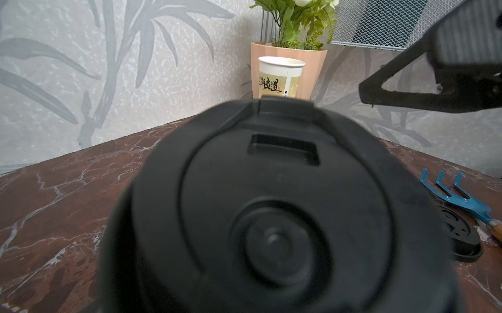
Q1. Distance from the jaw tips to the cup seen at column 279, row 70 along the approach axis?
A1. 10.9in

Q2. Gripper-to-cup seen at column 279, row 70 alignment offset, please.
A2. 2.1in right, 2.9in up

